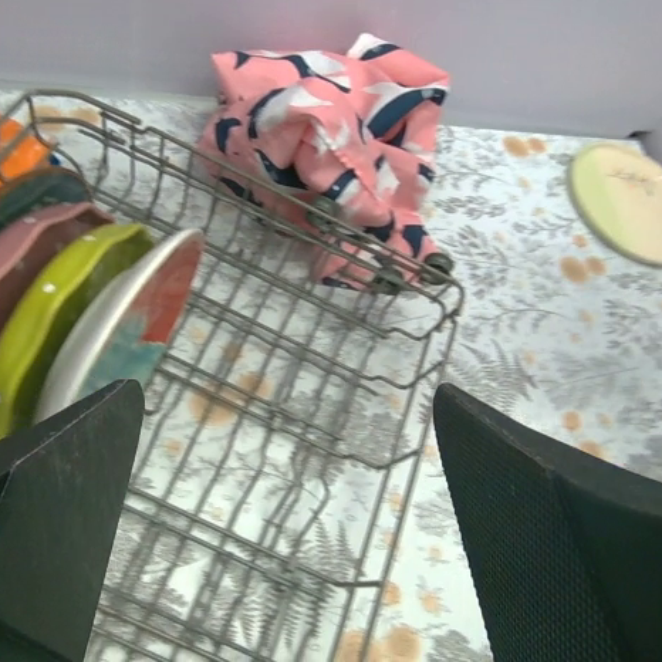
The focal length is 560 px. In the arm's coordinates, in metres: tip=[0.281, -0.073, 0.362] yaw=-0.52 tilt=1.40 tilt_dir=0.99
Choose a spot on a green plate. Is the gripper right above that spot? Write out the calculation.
Green plate: at (46, 186)
Spot straight below the gripper: (163, 552)
Offset right in the picture: about -0.110 m
Offset up in the picture: about 0.188 m
Picture right, in the arm's axes = (cos(yaw), sin(yaw)) = (cos(-0.52), sin(-0.52)) = (0.868, -0.497)
Picture up, in the arm's axes = (-sin(yaw), cos(yaw)) = (0.497, 0.868)
Move = offset right * picture right + offset up * picture up = -0.110 * (0.868, -0.497) + 0.188 * (0.497, 0.868) = (-0.002, 0.218) m
New position = tip + move = (0.281, -0.073) + (-0.002, 0.218) = (0.279, 0.145) m
Length of the move = sqrt((-0.002)^2 + 0.218^2) = 0.218 m
Lined up (within 0.02 m)? 0.218 >= 0.02, so no
